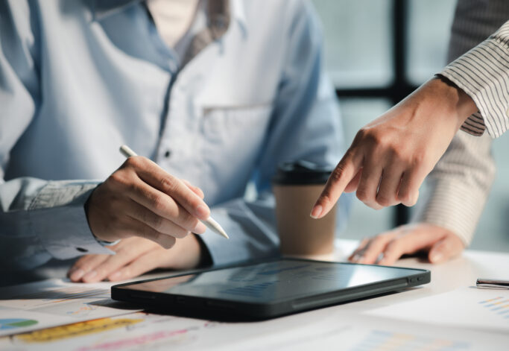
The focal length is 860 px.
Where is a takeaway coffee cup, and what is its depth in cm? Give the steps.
Location: (298, 210)
Edges: (295, 162), (309, 257)
Size in the image = sqrt((309 - 295)**2 + (257 - 162)**2) = 96 px
True size ~ 12.1 cm
Distance from the camera = focal length * true size / size in the image = 860 * 12.1 / 96 = 108.4 cm
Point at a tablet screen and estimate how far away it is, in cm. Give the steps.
Location: (274, 279)
Edges: (127, 288), (419, 270)
Size in the image = sqrt((419 - 127)**2 + (288 - 270)**2) = 293 px
True size ~ 28.1 cm
Distance from the camera = focal length * true size / size in the image = 860 * 28.1 / 293 = 82.5 cm
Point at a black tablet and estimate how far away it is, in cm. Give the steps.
Location: (267, 288)
Edges: (113, 296), (428, 276)
Size in the image = sqrt((428 - 113)**2 + (296 - 276)**2) = 316 px
True size ~ 29.2 cm
Distance from the camera = focal length * true size / size in the image = 860 * 29.2 / 316 = 79.5 cm
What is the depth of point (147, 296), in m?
0.780
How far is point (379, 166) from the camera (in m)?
0.844
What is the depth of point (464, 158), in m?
1.178
